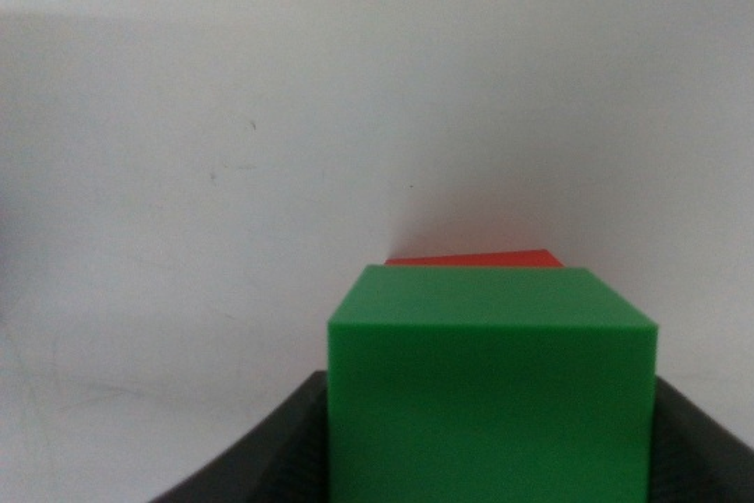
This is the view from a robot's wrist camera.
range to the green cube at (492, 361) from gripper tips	0.016 m
